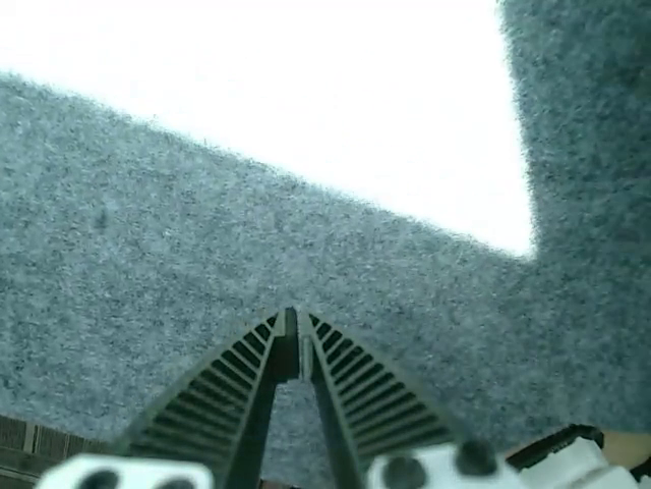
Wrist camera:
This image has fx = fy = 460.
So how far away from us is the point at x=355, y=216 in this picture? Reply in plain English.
From the lens, the point at x=355, y=216 is about 7.4in away.
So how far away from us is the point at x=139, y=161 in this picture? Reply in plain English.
From the lens, the point at x=139, y=161 is about 7.1in away.
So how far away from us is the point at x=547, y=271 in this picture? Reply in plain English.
From the lens, the point at x=547, y=271 is about 7.7in away.
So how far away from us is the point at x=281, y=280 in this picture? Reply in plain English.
From the lens, the point at x=281, y=280 is about 7.8in away.
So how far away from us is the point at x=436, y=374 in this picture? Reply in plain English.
From the lens, the point at x=436, y=374 is about 8.5in away.
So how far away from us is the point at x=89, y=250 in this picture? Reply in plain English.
From the lens, the point at x=89, y=250 is about 7.6in away.
